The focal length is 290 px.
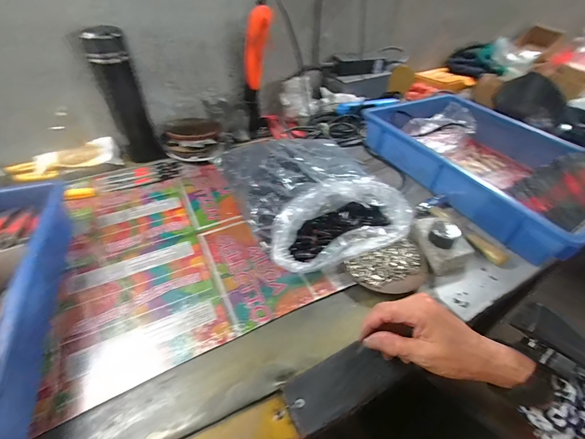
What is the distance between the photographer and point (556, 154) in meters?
0.640

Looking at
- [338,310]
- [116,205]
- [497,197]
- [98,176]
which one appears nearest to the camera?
[338,310]

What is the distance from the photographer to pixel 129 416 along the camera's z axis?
277 millimetres

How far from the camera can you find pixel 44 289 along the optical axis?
0.340 m

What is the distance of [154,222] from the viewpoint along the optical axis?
1.535 feet

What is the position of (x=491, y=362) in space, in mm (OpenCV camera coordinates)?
(179, 129, 263)

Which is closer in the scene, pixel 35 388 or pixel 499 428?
pixel 35 388

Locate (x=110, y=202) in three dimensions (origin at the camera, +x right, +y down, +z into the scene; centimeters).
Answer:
(-31.1, -2.9, 49.7)

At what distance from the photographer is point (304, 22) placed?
653 mm

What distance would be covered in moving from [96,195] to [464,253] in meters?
0.594

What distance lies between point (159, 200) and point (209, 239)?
14.0cm

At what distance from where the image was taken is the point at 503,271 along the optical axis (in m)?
0.431

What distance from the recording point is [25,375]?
27.2 cm

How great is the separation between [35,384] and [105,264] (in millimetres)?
155

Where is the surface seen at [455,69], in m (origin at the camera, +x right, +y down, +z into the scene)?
(0.559, -0.514, 1.001)

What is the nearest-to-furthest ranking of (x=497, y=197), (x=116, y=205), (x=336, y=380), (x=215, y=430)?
(x=215, y=430) < (x=336, y=380) < (x=497, y=197) < (x=116, y=205)

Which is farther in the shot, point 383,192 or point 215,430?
point 383,192

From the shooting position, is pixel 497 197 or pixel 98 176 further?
pixel 98 176

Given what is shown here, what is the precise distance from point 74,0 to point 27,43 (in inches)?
4.02

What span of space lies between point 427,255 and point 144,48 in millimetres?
615

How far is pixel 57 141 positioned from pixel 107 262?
0.309 metres

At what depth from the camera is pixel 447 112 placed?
2.348 ft

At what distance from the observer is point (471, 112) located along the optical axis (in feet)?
2.293
